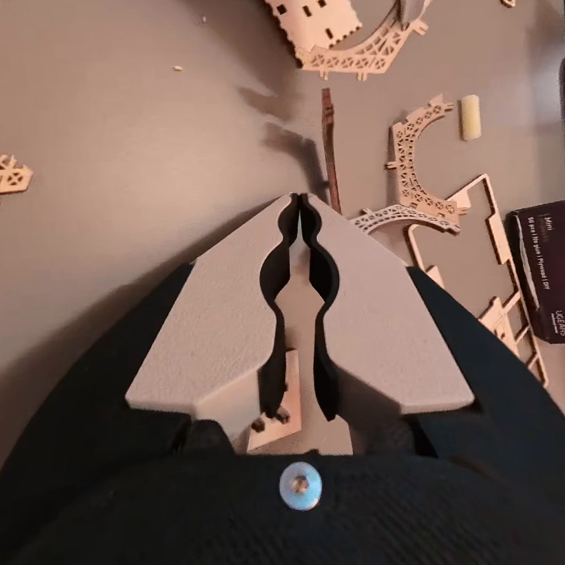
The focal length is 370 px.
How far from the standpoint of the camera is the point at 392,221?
0.16 metres

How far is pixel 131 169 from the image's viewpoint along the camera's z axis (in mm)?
118

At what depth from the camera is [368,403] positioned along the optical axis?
0.07 metres

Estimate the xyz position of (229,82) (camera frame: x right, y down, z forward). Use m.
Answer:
(-0.020, -0.078, 0.132)

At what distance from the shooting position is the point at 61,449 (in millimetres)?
63

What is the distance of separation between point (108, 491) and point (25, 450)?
1.9cm

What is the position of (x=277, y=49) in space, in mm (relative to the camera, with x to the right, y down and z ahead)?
(-2, -99, 142)

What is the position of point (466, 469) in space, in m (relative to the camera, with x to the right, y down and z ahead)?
(0.026, 0.025, 0.055)

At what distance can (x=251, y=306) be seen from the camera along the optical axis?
0.09m

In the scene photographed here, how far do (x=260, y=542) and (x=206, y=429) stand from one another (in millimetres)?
19

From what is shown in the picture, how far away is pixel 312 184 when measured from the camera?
0.514 feet

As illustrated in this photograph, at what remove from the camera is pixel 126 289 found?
12.1 centimetres

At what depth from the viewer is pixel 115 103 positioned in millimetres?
114

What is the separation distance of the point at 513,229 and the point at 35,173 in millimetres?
275

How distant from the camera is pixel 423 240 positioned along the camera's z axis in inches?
7.81
